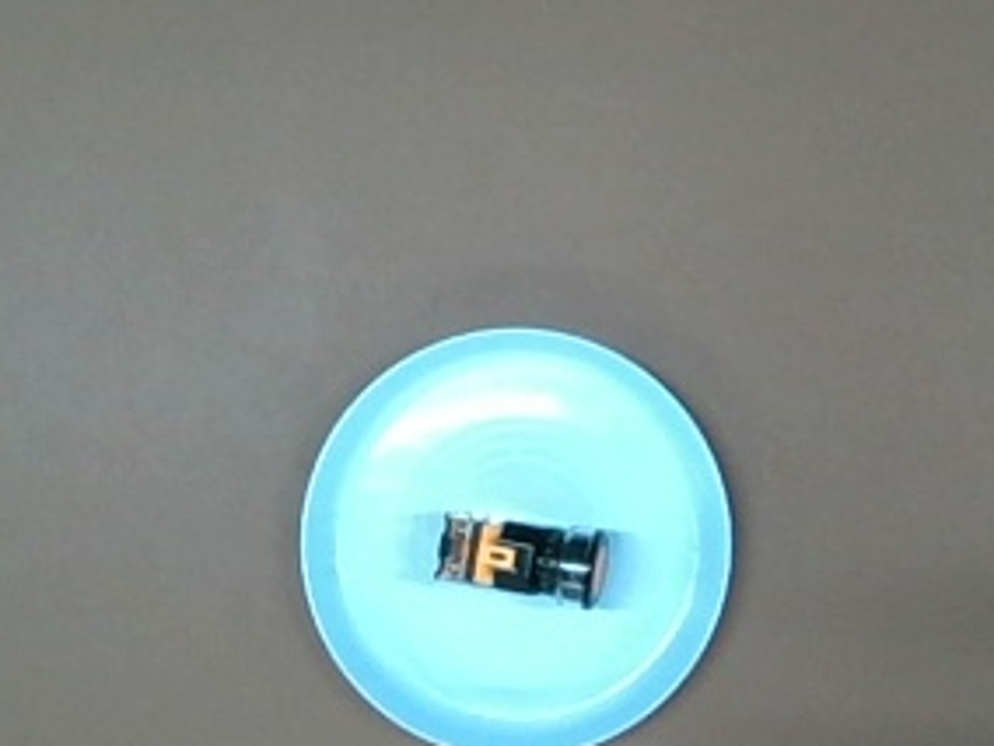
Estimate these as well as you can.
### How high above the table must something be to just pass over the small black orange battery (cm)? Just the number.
4

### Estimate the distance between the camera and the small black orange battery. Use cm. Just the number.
57

